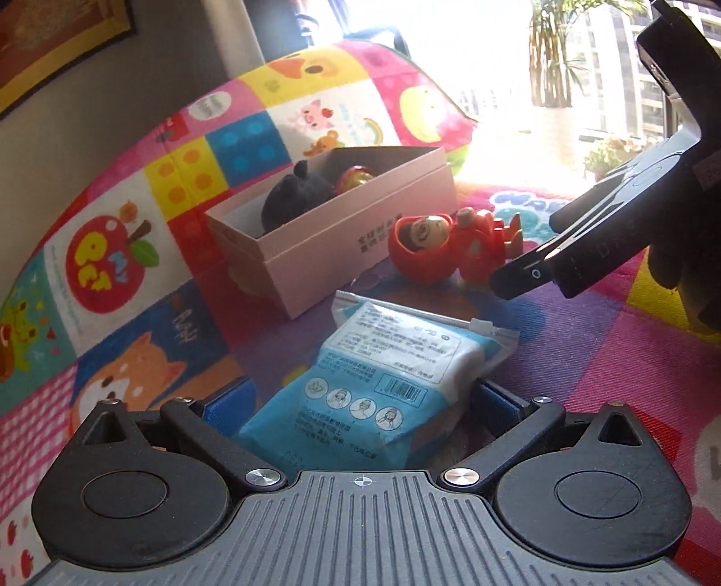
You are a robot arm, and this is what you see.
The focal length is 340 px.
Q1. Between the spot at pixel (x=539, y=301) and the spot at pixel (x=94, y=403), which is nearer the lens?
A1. spot at pixel (x=539, y=301)

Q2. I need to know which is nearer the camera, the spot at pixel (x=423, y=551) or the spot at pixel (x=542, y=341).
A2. spot at pixel (x=423, y=551)

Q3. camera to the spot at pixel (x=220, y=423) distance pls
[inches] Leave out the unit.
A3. 4.0

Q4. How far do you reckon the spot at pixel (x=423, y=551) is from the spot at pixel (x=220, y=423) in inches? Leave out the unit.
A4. 3.2

